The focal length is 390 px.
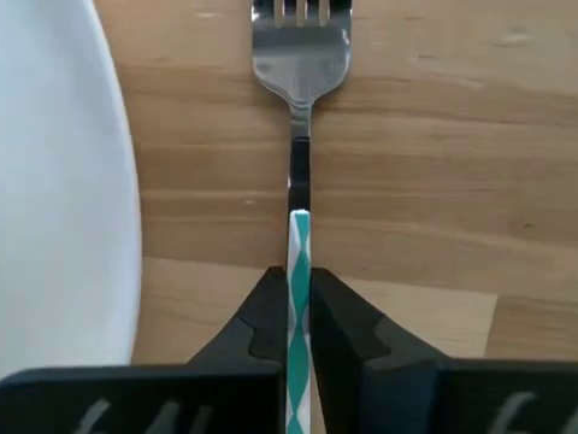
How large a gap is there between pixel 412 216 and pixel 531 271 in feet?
0.12

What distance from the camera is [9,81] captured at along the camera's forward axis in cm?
10.4

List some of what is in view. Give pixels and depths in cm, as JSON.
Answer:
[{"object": "plate", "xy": [4, 181], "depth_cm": 11.1}, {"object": "metal fork", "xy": [301, 48], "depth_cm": 9.5}]

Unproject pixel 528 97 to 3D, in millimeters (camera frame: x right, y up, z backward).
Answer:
(58, 29, -99)

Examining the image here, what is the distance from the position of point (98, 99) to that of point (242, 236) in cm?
5.5

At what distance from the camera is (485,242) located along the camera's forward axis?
10.8 centimetres

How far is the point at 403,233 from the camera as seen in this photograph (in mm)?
109

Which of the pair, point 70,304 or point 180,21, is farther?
point 70,304

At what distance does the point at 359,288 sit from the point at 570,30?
8.0 cm

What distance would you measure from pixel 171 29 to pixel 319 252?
0.233 ft

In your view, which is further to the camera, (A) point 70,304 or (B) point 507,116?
(A) point 70,304

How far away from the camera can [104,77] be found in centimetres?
10.2

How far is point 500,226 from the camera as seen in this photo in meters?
0.11

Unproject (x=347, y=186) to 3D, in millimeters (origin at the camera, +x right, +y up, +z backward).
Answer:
(15, 8, -106)

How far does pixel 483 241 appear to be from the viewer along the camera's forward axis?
10.8 cm

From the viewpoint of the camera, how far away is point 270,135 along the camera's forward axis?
104 millimetres

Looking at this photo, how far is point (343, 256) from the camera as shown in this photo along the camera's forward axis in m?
0.11
